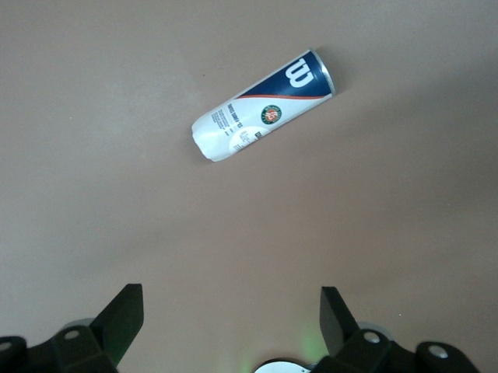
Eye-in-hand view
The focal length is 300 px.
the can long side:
20.8 cm
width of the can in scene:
6.9 cm
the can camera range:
40.9 cm
